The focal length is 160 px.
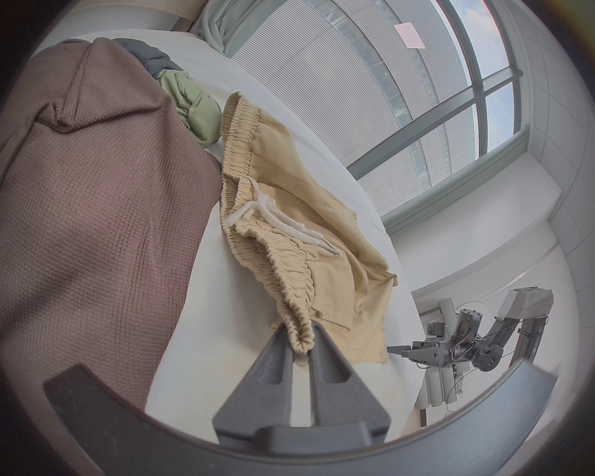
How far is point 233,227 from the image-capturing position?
0.427 ft

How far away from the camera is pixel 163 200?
9.3cm

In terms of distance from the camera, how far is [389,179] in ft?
4.58

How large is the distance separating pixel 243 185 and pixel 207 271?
85mm

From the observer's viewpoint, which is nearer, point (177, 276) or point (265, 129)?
point (177, 276)

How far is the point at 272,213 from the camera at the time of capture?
14.1 cm

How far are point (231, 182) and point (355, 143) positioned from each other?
4.637 ft

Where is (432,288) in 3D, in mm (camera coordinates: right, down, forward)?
(1662, 612, 1557)

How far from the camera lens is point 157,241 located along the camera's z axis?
0.08m

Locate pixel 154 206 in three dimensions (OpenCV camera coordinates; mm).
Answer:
(-97, -22, 86)

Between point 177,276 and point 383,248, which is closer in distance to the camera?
point 177,276

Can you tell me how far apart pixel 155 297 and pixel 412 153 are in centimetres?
176.4

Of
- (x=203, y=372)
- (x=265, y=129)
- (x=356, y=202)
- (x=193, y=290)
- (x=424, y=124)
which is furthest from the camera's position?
(x=424, y=124)

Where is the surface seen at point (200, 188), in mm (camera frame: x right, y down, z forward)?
(-82, -42, 120)

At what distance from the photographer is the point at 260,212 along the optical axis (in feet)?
0.45

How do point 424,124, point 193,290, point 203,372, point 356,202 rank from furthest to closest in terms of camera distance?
1. point 424,124
2. point 356,202
3. point 193,290
4. point 203,372

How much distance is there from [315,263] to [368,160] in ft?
4.86

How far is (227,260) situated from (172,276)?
49mm

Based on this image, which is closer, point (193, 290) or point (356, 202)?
point (193, 290)

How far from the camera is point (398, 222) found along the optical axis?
1696mm

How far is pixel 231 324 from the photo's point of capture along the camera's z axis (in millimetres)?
109

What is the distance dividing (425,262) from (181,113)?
86.54 inches

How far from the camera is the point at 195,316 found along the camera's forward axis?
3.69 inches
